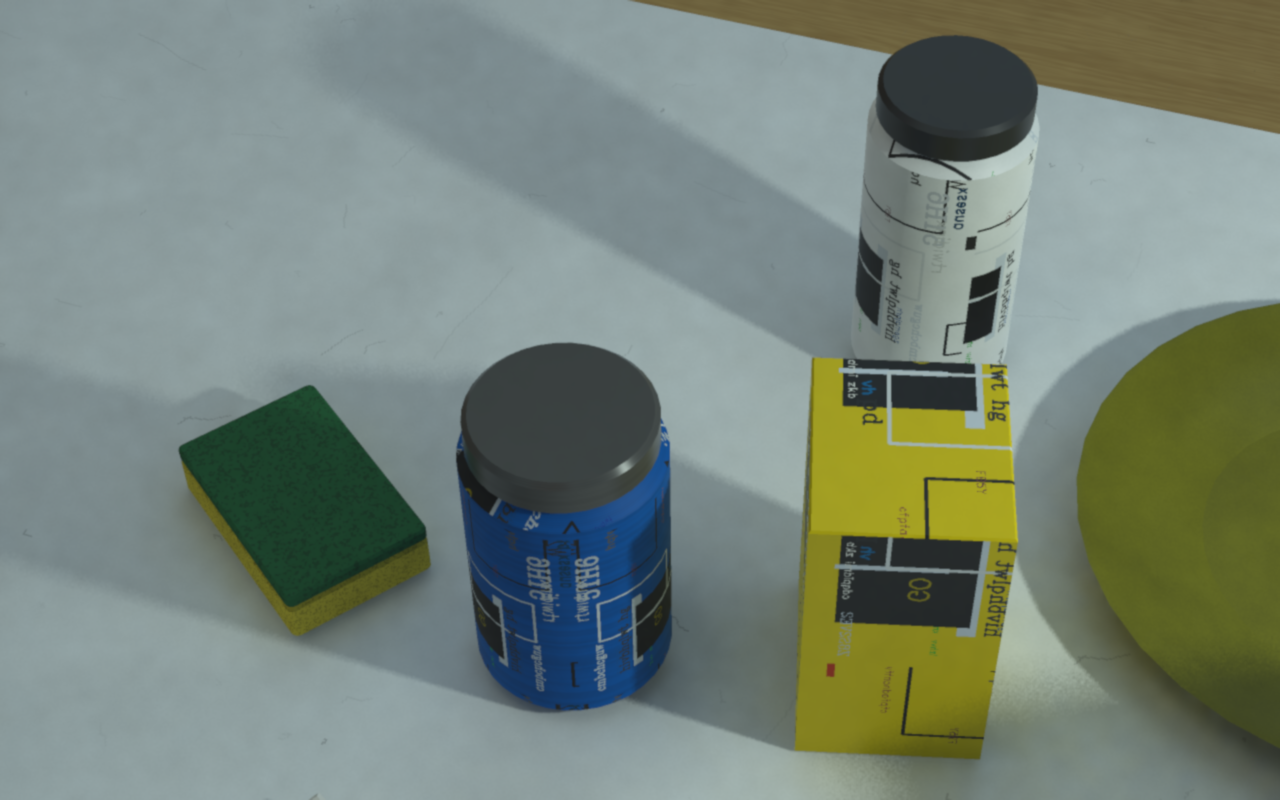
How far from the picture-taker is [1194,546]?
0.83 metres

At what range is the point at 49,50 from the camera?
105.7cm

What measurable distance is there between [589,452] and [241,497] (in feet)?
0.60

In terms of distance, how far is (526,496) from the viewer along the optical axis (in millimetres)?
706

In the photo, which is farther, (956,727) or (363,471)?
(363,471)

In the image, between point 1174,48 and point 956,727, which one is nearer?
point 956,727

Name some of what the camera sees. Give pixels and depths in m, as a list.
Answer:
- box (903, 556): 0.695 m

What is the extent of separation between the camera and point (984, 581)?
702 millimetres

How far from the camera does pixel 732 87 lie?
1029 mm

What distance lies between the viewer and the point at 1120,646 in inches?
31.85

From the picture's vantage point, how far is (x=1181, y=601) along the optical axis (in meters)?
0.81

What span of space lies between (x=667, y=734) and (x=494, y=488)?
13.0 centimetres

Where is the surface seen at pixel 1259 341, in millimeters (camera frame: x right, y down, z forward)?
(250, -24, 889)

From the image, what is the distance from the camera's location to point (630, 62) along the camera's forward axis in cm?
104.3

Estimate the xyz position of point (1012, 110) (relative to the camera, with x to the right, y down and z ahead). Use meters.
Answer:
(0.135, -0.105, 0.796)

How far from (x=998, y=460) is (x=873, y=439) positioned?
0.133 ft

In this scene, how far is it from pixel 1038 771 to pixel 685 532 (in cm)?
16.4
